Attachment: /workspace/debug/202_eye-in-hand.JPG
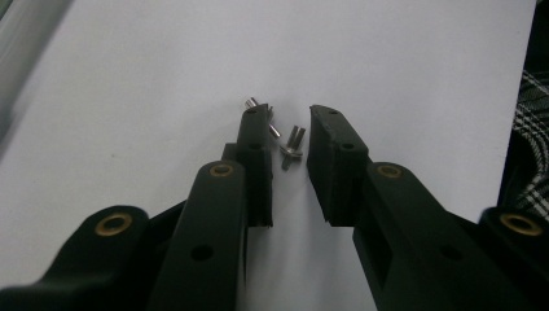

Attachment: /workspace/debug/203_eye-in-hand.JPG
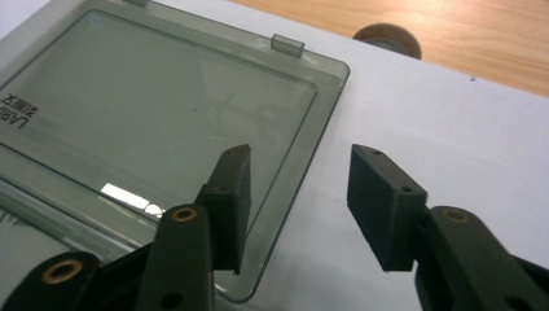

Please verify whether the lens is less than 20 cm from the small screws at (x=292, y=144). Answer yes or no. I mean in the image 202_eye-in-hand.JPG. yes
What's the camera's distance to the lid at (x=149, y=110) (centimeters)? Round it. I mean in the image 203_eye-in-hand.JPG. 17
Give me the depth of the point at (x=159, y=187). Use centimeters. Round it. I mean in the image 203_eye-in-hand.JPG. 16
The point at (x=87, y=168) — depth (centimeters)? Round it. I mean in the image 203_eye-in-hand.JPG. 16
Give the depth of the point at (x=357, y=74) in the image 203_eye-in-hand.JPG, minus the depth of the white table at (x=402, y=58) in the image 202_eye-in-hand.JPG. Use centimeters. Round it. 5
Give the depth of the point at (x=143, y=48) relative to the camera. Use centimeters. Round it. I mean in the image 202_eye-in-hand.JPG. 11
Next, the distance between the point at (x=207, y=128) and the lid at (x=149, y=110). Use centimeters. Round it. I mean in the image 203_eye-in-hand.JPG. 4
